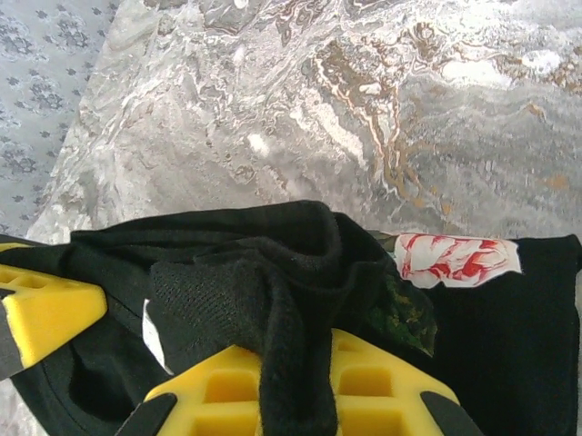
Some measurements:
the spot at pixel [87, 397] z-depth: 7.0 in
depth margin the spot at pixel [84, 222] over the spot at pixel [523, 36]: 9.8 in
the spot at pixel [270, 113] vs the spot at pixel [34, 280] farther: the spot at pixel [270, 113]
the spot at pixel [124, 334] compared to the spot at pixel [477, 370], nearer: the spot at pixel [477, 370]
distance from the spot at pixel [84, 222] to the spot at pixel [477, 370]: 17.6 in
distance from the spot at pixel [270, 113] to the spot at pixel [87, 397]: 8.8 in
